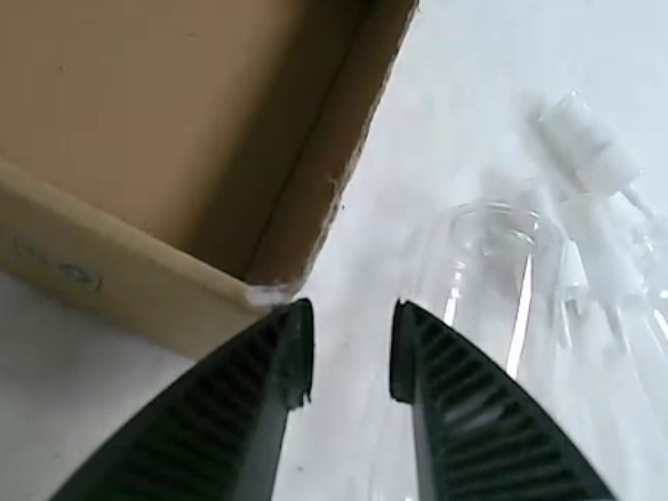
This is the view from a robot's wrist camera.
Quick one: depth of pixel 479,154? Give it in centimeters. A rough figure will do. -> 25 cm.
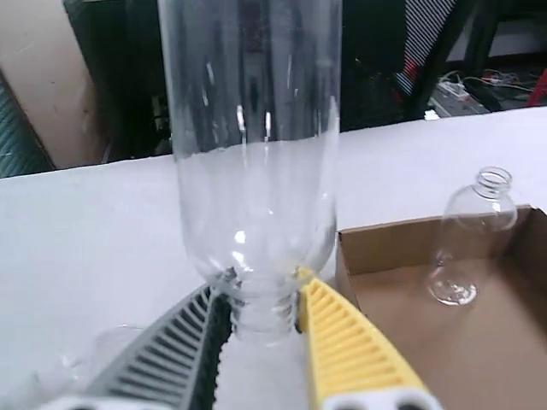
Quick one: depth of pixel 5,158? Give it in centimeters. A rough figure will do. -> 103 cm.
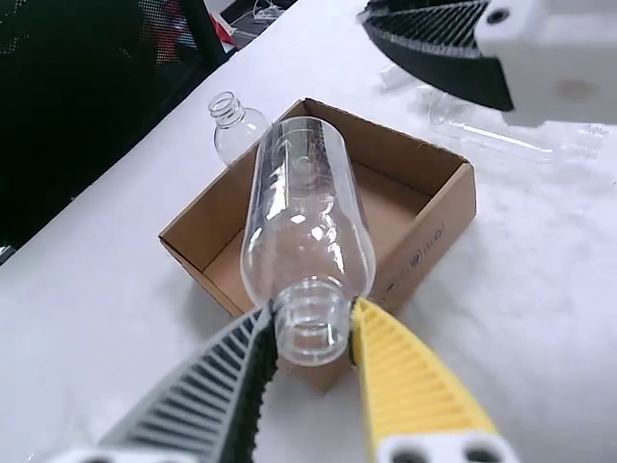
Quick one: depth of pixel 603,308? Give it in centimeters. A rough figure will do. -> 25 cm.
